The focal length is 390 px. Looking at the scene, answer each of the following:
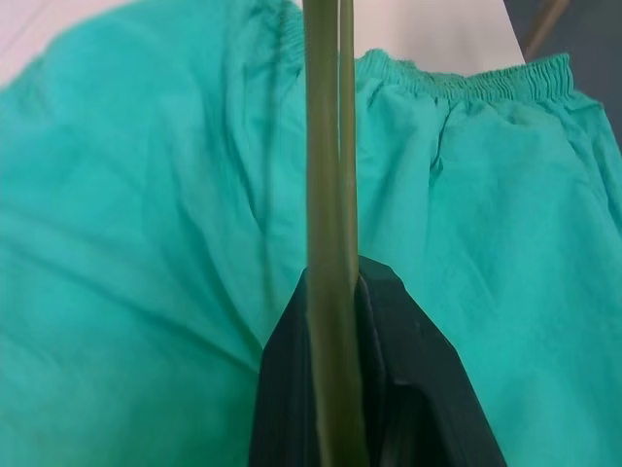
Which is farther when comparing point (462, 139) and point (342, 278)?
point (462, 139)

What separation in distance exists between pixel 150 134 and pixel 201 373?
0.399 ft

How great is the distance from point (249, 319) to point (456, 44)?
0.286 m

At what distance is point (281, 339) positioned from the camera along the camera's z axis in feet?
0.222

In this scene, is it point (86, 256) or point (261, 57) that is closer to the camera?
point (86, 256)

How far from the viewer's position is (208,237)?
0.559 feet

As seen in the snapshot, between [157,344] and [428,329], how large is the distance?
0.116m

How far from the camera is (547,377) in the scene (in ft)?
0.483

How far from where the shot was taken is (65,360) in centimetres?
14.1

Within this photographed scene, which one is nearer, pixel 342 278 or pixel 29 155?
pixel 342 278

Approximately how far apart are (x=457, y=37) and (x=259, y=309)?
291 millimetres

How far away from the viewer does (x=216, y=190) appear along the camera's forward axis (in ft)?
0.609

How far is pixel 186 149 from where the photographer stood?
0.631ft

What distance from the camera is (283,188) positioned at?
18.6cm

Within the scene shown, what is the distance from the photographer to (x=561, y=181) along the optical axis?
0.193m

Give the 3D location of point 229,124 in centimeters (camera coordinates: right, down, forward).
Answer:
(-4.3, -5.9, 20.1)

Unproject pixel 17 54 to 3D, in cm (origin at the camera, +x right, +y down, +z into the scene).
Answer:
(-19.0, -11.6, 24.4)

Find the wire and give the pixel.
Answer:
[325, 147]
